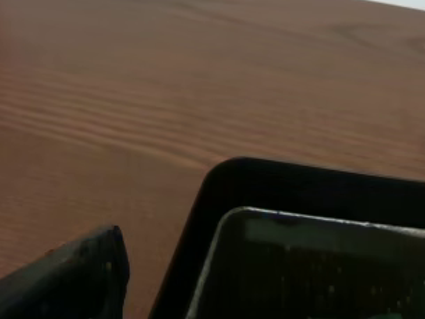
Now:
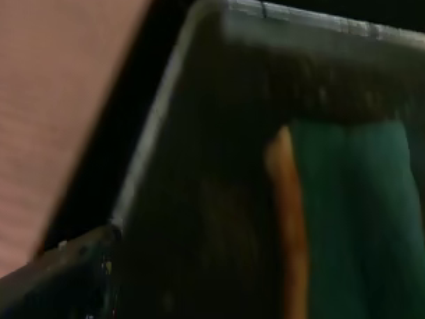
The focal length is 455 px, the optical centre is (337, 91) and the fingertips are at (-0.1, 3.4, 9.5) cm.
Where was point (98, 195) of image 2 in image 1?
out of view
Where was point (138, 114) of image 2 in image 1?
out of view
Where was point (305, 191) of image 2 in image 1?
out of view
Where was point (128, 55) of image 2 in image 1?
[171, 269]
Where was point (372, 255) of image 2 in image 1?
out of view
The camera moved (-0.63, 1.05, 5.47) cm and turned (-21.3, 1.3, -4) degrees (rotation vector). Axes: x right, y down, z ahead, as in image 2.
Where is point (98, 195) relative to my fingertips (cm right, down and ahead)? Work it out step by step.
Same point in image 1: out of view, so can't triangulate
Depth ≈ 16.3 cm
Right of the camera ≈ -8.7 cm
Down from the camera ≈ 3.8 cm
Offset = (right, down, depth) - fingertips = (-8.7, 3.8, 16.3) - (-0.1, 3.4, 9.5) = (-8.6, 0.4, 6.8) cm
Between the fingers? no
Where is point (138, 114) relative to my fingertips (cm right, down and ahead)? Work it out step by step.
Same point in image 1: out of view, so can't triangulate
Depth ≈ 18.9 cm
Right of the camera = (x - centre x) · depth / focal length = (138 - 337) · 18.9 / 455 = -8.3 cm
Down from the camera = (y - centre y) · depth / focal length = (114 - 91) · 18.9 / 455 = 1.0 cm
Offset = (right, down, depth) - fingertips = (-8.3, 1.0, 18.9) - (-0.1, 3.4, 9.5) = (-8.2, -2.4, 9.4) cm
Between the fingers? no
